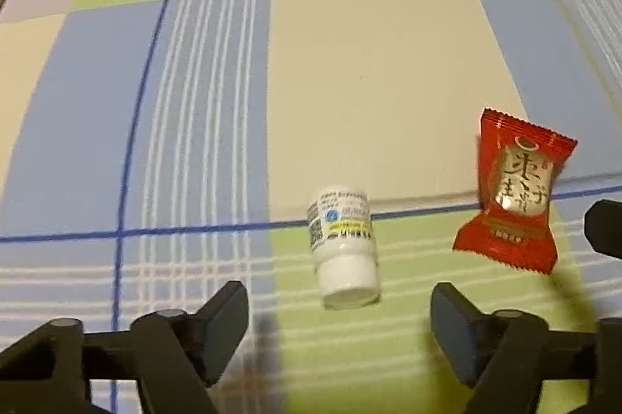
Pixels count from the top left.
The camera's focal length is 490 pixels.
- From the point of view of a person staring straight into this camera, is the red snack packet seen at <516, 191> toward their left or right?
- left
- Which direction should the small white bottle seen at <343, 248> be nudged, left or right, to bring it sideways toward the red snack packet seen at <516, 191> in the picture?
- right
